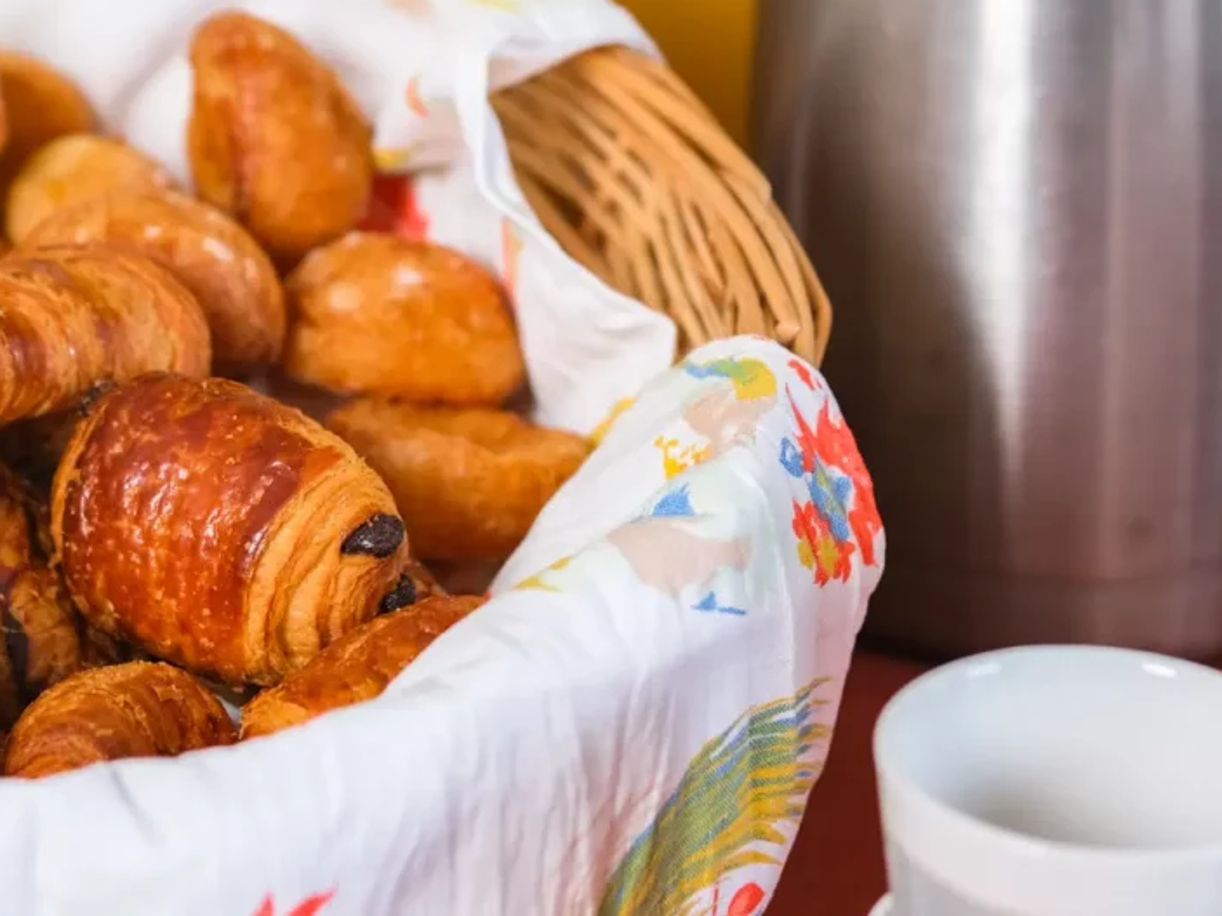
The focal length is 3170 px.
Which is further off, the spot at pixel (x=351, y=734) or the wicker basket?
Probably the wicker basket.

Depth to the spot at pixel (x=744, y=282), please. (in m)
That's 0.667 metres.

Estimate the distance from the camera to the spot at pixel (x=534, y=718). (in m)
About 0.539 metres from the camera.

what is distance of the spot at pixel (x=1153, y=407) to the camera
(in m)
The camera is 0.673 metres from the spot at pixel (x=1153, y=407).

How far apart are the spot at pixel (x=534, y=718) and the wicker basket at (x=661, y=200) in real space, point to point (m)?
About 0.186 metres apart.

